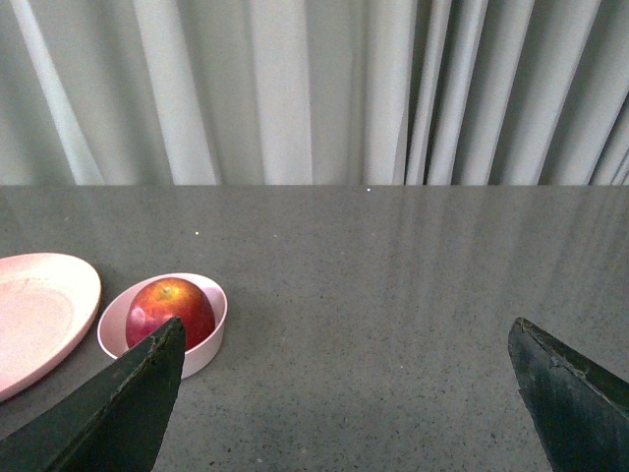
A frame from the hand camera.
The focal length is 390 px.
**Question:** how far away is pixel (137, 236) from the camera in this shot
[millimetres]
**Answer:** 590

**Question:** is pixel (519, 75) nearer to camera compared to pixel (298, 366)
Return a boolean.
**Answer:** False

**Question:** depth of pixel (306, 317)
[millimetres]
**Answer:** 441

**Question:** Tell me which of pixel (386, 144) and pixel (586, 266) is more distant from the lens.
**Answer:** pixel (386, 144)

